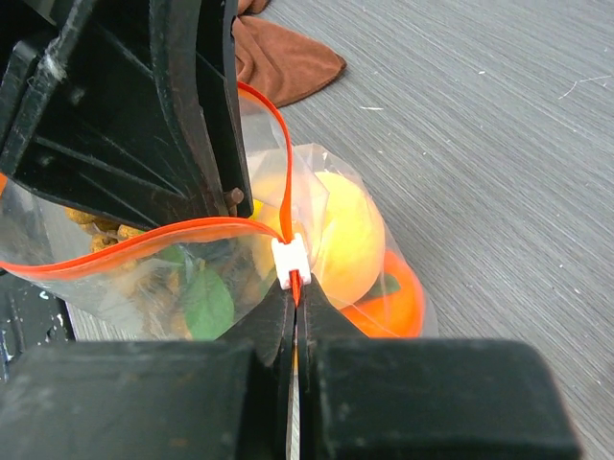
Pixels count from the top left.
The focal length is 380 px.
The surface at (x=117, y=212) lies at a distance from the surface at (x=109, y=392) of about 11 cm.
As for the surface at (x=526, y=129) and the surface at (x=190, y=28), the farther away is the surface at (x=526, y=129).
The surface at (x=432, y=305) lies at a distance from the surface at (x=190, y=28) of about 27 cm.
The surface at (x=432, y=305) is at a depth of 30 cm.
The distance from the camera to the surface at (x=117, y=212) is 13 cm.
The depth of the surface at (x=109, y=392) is 3 cm.
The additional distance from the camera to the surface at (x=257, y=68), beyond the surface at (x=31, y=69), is 38 cm.
